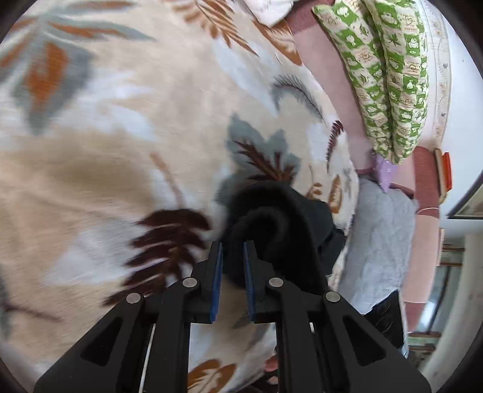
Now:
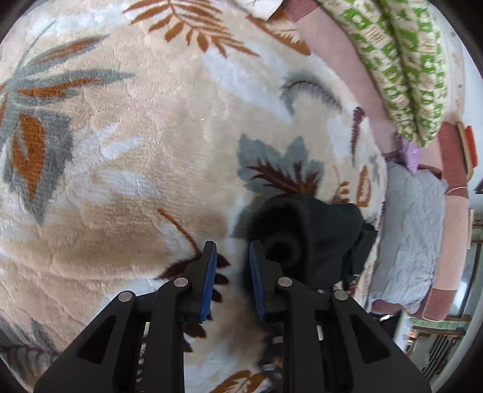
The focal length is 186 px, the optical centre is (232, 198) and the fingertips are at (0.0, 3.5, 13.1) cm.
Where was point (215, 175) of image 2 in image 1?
[207, 139]
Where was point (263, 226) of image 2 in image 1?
[247, 201]
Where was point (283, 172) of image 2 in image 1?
[264, 156]
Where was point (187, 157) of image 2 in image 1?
[187, 116]
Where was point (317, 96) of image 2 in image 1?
[301, 101]
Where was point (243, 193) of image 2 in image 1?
[228, 162]
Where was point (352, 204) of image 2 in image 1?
[325, 204]
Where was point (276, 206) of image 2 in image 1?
[265, 187]
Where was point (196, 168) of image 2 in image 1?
[193, 128]
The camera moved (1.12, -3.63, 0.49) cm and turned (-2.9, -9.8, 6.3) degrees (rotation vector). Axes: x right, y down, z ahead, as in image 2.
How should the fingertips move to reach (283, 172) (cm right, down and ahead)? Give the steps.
Same point in image 1: (264, 156)
Lens distortion: small
With the camera's turn undone = (264, 156) rotated by (2.9, 9.8, -6.3) degrees = (293, 139)
Disparity in y = 139 − 172 = -33 px
Pixels from centre = 139 − 198 = -59 px
Depth = (focal length × move down − pixels from centre × move ahead) / disparity = (186 × (-3.63) − (-59) × 0.49) / (-33) = (-675.18 − (-28.91)) / (-33) = -646.27 / (-33) = 19.6 cm
Right of the camera ≈ 5.6 cm
Down from the camera ≈ -2.8 cm
From the fingertips = (right, down, depth) − fingertips = (5.6, -2.8, 19.6) − (0.0, 3.5, 13.1) = (5.6, -6.3, 6.5) cm
If I closed now, would that point be between the fingertips? no
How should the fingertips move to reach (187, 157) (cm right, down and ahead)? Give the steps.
Same point in image 1: (187, 116)
Lens distortion: too large to triangulate
Estimated depth ≈ 12.1 cm
Right of the camera = (x − centre x) × depth / focal length = (187 − 232) × 12.1 / 186 = -2.9 cm
Down from the camera = (y − centre y) × depth / focal length = (157 − 198) × 12.1 / 186 = -2.7 cm
From the fingertips = (right, down, depth) − fingertips = (-2.9, -2.7, 12.1) − (0.0, 3.5, 13.1) = (-2.9, -6.2, -1.0) cm
If I closed now, would that point be between the fingertips? no
